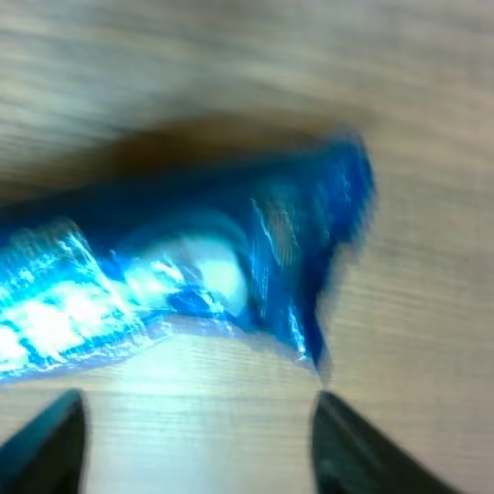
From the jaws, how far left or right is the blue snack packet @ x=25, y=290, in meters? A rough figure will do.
0.04 m to the left.
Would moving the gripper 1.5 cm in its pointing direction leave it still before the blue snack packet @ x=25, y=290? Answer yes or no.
Yes.
